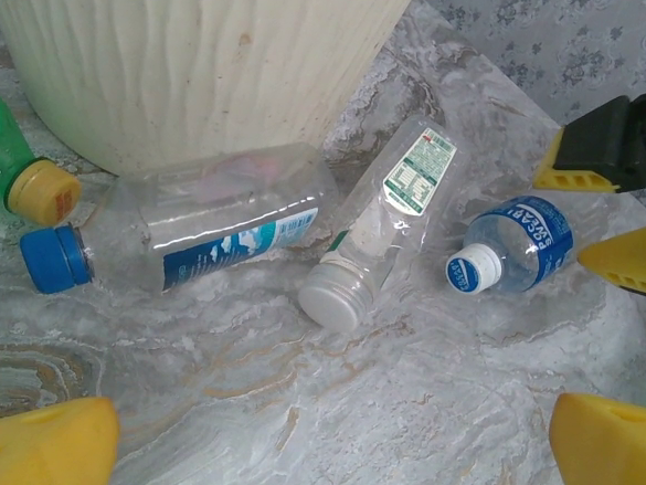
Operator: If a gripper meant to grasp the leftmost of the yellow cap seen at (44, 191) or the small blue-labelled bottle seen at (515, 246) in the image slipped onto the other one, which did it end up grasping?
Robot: The small blue-labelled bottle.
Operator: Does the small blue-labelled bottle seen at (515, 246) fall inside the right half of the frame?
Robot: Yes.
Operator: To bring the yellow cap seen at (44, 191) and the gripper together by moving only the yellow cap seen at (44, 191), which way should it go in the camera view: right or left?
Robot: Right.
